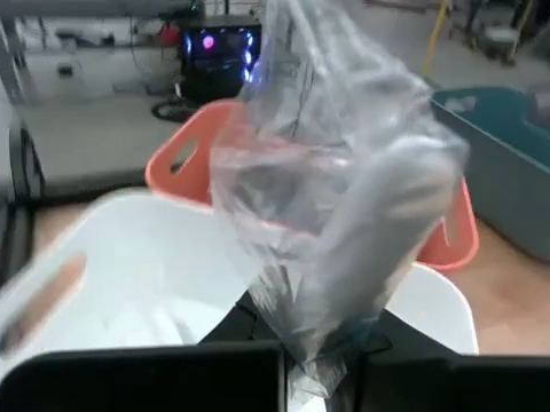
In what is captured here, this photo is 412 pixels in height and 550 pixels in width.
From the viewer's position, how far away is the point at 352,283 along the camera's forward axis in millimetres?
69

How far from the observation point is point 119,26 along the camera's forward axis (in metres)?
2.41

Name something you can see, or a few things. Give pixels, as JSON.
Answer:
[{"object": "clear-wrapped toothbrush", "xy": [354, 229]}]

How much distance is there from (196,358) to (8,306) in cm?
16.3

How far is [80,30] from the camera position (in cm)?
234.2

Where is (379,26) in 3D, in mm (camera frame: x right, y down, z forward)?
(1170, -2004, 4184)

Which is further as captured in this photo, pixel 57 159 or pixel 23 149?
pixel 57 159

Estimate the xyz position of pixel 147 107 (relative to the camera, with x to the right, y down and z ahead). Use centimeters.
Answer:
(-79.2, -61.3, 227.7)

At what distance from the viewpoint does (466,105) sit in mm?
426

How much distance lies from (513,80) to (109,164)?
3.34 metres

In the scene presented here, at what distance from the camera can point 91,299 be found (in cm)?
20.3

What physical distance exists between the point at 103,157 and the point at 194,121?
5.684 feet

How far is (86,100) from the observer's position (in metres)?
2.26

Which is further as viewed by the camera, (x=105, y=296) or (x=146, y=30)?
(x=146, y=30)

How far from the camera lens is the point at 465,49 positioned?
12.606ft

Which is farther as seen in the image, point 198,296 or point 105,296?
point 198,296

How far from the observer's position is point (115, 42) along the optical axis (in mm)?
2423

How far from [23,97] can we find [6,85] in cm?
10.5
